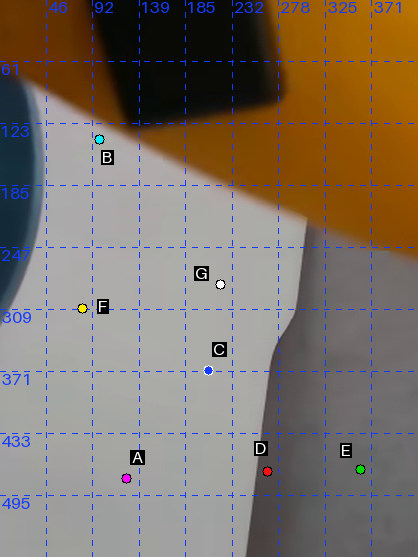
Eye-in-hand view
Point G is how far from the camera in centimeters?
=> 50.9cm.
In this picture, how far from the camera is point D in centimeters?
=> 54.0cm.
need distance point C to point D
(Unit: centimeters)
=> 9.2cm.
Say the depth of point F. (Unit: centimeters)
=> 42.0cm.
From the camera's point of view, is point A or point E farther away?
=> Point E.
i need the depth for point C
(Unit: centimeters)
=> 49.0cm.
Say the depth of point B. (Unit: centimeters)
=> 44.5cm.
